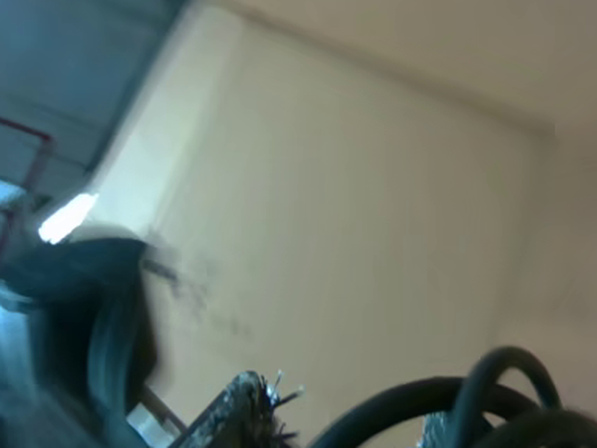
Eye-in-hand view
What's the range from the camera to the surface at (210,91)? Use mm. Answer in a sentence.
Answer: In this image, the depth of the surface at (210,91) is roughly 1060 millimeters.
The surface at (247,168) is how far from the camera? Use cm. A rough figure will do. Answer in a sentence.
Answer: The surface at (247,168) sits 102 centimeters from the camera.
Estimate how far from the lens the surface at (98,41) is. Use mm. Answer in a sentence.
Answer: The camera sees the surface at (98,41) at a depth of 3862 millimeters.
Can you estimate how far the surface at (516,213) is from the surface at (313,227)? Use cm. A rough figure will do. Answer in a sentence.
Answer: As the crow flies, the surface at (313,227) to the surface at (516,213) is 40 centimeters.
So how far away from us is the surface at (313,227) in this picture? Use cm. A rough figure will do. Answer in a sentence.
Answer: The surface at (313,227) has a depth from the camera of 98 centimeters.
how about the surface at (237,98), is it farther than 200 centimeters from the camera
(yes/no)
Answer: No.
